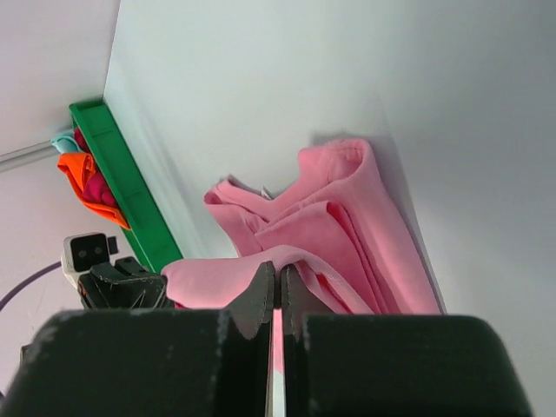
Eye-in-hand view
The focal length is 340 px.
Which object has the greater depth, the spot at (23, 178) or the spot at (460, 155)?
the spot at (23, 178)
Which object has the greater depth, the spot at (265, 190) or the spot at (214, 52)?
the spot at (265, 190)
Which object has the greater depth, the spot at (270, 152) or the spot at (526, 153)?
the spot at (270, 152)
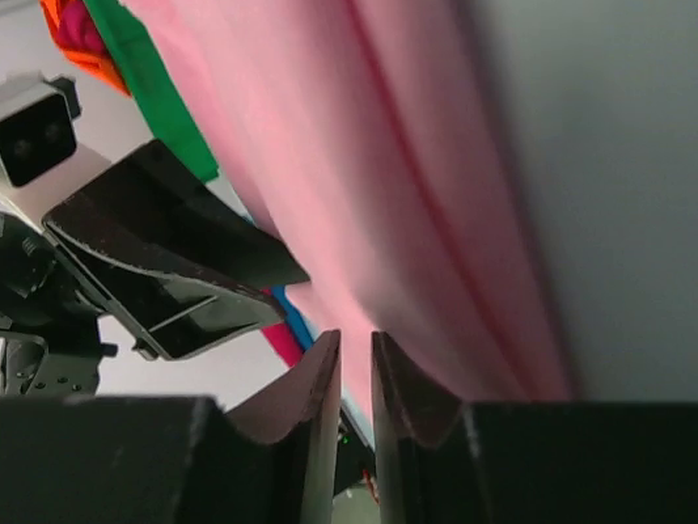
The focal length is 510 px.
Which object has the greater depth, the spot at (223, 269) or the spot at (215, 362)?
the spot at (215, 362)
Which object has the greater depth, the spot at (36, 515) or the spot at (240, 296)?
the spot at (240, 296)
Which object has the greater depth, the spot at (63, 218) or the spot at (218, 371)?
the spot at (218, 371)
